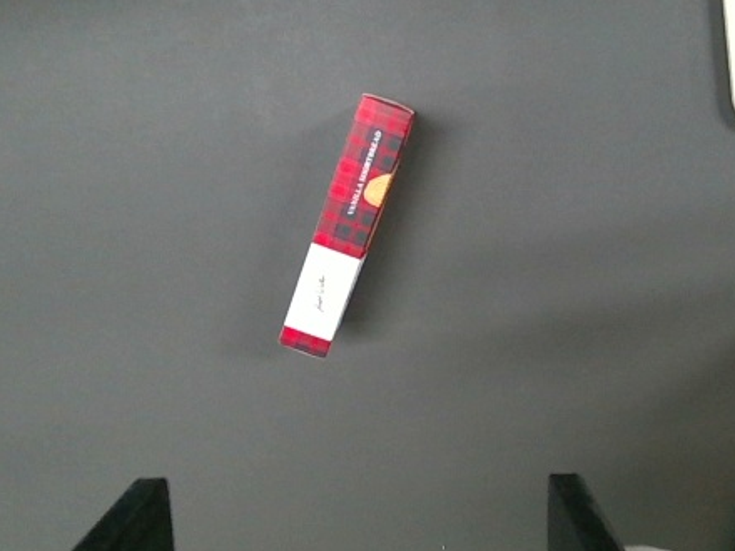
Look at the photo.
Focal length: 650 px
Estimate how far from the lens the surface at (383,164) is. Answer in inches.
19.4 in
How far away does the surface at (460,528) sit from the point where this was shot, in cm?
67.0 cm
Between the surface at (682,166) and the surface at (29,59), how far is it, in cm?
59.2 cm
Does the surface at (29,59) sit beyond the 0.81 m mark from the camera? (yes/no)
no
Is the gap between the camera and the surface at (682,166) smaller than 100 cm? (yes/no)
yes
